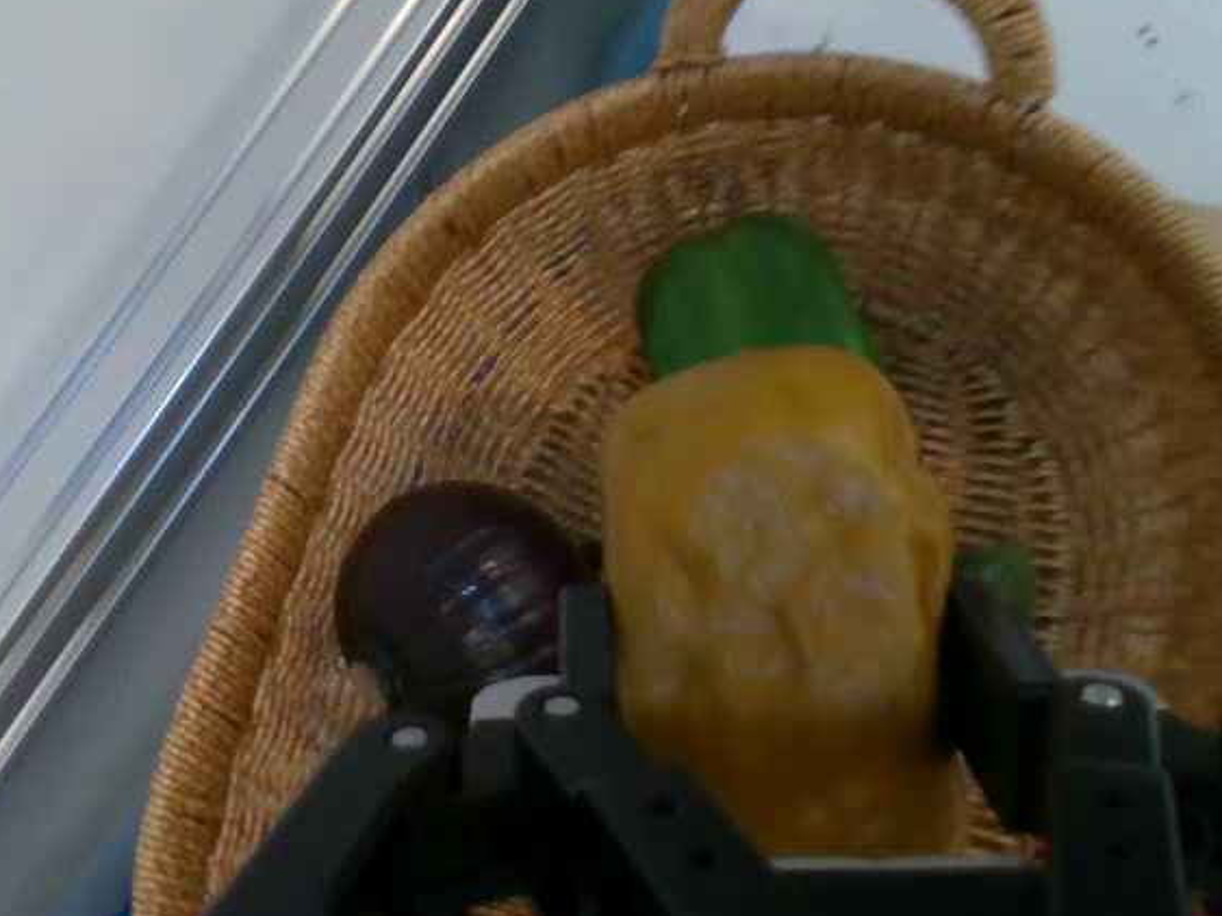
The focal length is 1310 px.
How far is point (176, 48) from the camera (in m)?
0.57
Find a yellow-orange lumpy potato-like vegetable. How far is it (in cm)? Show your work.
Pixel: (784, 602)
Edge pixels: (615, 614), (944, 596)
Apparent size = √((944 − 615)² + (614 − 596)²) = 329 px
Physical size ≈ 4.2 cm
Depth = focal length × physical size ÷ apparent size = 1310 × 4.2 ÷ 329 = 16.7 cm
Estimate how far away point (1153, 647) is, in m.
0.34
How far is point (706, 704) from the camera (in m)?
0.16
